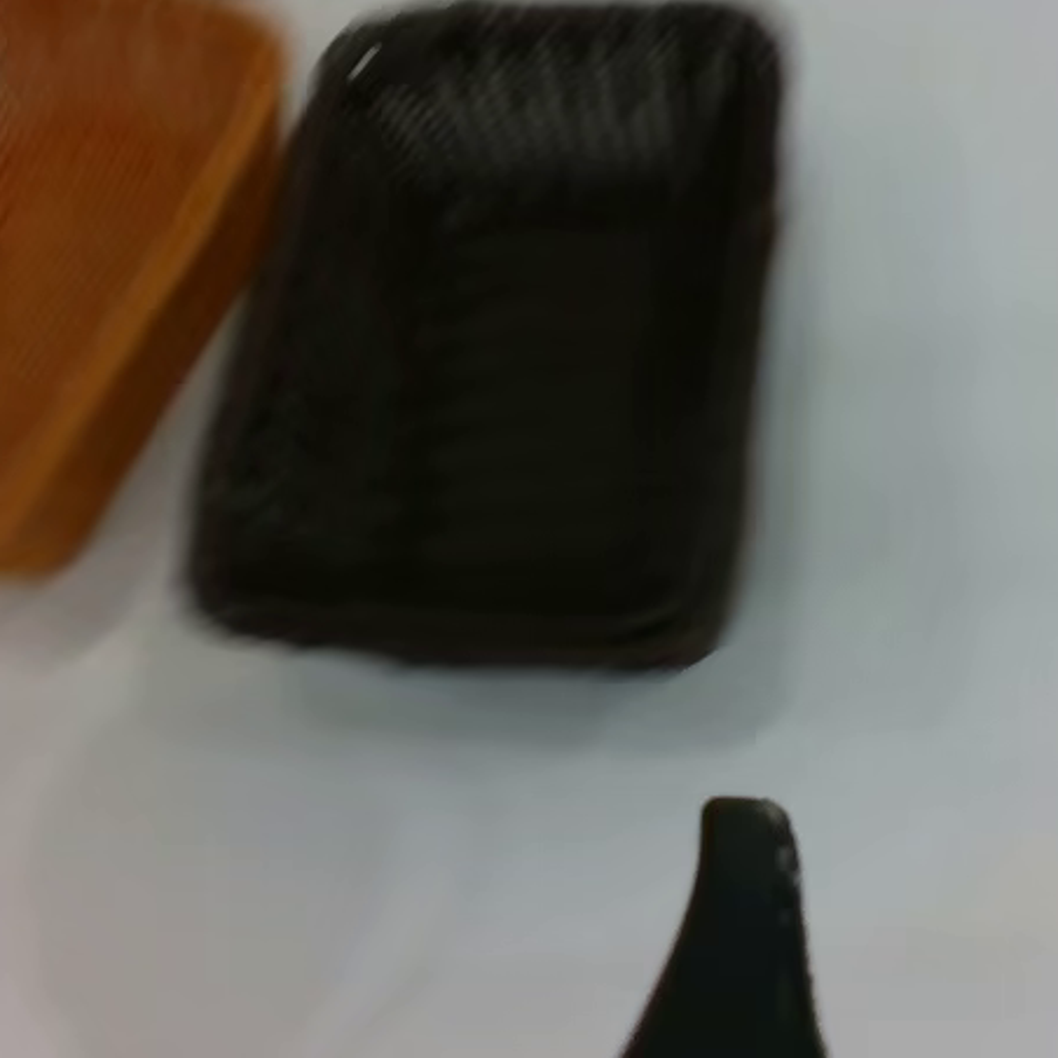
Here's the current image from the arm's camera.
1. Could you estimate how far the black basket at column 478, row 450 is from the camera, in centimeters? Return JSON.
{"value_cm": 60.9}
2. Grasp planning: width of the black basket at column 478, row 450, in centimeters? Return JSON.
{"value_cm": 19.7}
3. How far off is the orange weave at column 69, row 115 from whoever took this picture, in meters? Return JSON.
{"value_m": 0.755}
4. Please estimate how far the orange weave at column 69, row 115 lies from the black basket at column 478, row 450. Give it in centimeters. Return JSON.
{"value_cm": 32.5}
